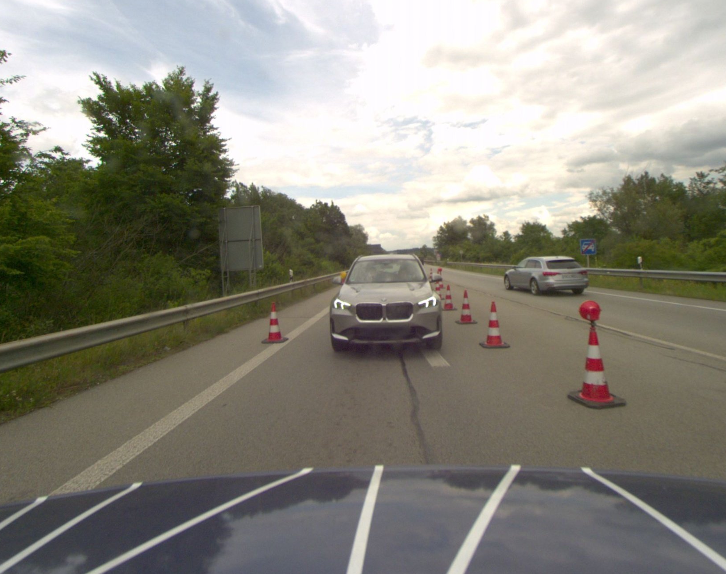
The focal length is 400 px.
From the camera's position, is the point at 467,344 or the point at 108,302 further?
the point at 108,302

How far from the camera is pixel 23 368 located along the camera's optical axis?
4884mm

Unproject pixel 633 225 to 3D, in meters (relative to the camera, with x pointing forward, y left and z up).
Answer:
(42.17, -29.37, 6.69)

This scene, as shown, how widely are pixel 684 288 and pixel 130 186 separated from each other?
19.1 m

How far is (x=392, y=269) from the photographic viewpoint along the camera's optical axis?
312 inches

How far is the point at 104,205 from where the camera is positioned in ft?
48.1

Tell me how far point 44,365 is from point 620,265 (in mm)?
24783

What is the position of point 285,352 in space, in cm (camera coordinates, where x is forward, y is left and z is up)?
(763, 142, -120)

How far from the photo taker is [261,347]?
809cm

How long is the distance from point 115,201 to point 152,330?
9.24 metres

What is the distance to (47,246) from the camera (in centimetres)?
756

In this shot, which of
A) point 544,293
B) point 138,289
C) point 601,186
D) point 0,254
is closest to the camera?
point 0,254

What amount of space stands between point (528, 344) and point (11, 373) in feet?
24.5

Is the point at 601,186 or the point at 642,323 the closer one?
the point at 642,323

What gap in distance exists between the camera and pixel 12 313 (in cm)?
715

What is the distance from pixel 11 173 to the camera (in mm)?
7393

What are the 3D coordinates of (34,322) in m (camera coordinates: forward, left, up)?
(8.21, 6.39, -0.67)

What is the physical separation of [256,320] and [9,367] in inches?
275

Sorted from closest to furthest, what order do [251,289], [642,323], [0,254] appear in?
[0,254] < [642,323] < [251,289]

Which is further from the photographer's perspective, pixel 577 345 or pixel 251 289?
pixel 251 289

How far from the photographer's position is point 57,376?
6.41 metres

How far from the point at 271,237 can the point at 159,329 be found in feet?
68.5

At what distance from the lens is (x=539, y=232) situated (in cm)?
5987
